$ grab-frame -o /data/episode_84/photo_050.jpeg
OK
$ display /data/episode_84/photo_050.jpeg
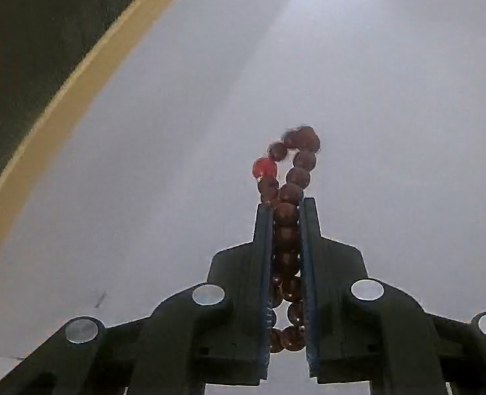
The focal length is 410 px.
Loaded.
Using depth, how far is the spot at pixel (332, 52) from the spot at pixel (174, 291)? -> about 0.174 metres
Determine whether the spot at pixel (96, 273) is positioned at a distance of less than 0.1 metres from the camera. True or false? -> false
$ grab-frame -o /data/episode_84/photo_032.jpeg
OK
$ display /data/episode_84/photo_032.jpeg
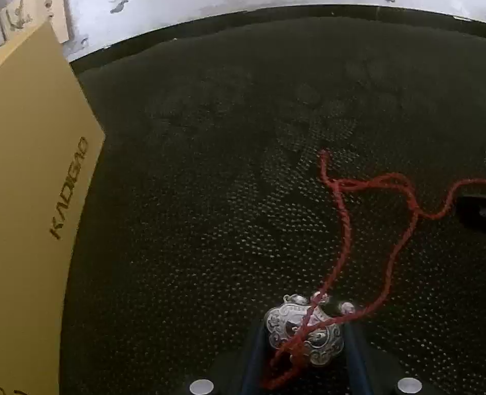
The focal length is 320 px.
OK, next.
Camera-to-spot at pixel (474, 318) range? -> about 0.106 metres
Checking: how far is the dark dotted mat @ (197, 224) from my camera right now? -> about 0.163 metres
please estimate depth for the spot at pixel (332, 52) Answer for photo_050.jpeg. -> about 0.244 metres
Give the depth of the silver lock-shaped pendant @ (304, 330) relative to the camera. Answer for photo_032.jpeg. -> about 0.103 metres
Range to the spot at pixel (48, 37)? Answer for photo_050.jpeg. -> about 0.281 metres
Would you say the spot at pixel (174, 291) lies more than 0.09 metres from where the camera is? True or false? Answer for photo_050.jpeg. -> true
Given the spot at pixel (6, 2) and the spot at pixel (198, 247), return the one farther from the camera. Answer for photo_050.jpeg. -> the spot at pixel (6, 2)
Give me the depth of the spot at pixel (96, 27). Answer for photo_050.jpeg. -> about 0.277 metres
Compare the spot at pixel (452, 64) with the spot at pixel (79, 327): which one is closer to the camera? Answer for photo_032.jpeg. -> the spot at pixel (79, 327)
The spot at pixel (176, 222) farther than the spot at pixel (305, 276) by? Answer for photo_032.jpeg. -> about 0.031 metres
